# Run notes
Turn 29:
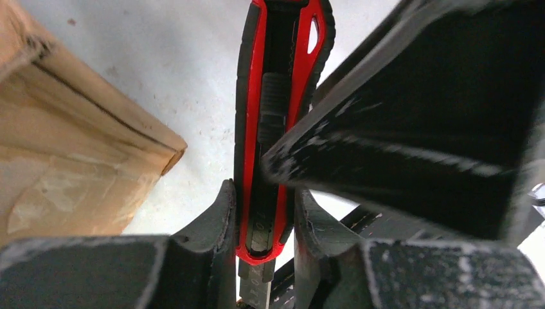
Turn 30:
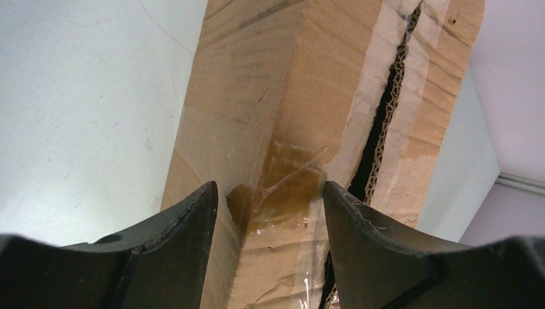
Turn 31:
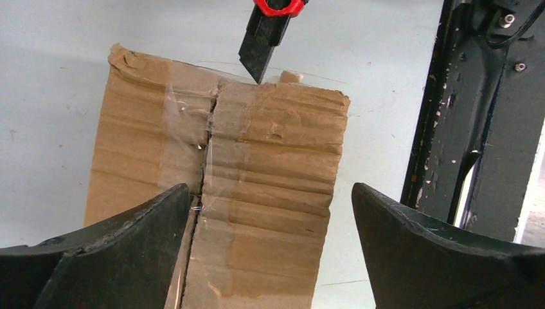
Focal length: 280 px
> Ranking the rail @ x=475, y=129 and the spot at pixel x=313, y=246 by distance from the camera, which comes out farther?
the rail @ x=475, y=129
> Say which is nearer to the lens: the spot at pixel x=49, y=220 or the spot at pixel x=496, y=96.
the spot at pixel x=496, y=96
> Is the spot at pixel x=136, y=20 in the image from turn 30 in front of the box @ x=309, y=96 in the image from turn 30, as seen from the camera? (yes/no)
no
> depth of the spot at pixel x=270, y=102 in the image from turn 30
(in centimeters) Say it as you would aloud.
twelve centimetres
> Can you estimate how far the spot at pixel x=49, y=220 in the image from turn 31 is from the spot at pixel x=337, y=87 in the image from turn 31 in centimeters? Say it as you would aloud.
forty-three centimetres
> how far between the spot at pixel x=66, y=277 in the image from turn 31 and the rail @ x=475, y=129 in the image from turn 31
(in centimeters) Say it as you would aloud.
forty centimetres
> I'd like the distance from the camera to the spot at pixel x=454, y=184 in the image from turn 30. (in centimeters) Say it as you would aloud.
sixty-five centimetres
